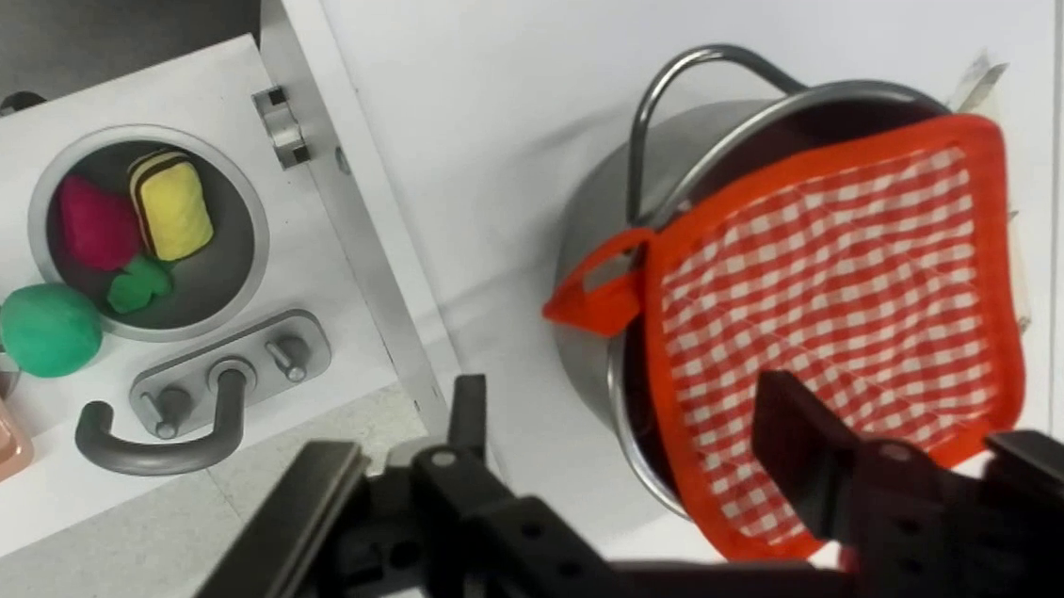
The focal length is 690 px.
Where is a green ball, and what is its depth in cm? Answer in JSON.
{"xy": [48, 314], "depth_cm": 48.1}
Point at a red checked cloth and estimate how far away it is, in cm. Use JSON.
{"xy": [827, 274], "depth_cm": 17.9}
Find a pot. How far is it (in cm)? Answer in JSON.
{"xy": [680, 158], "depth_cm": 17.0}
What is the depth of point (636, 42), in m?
0.198
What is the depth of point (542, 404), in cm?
22.2
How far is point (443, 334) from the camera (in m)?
0.206
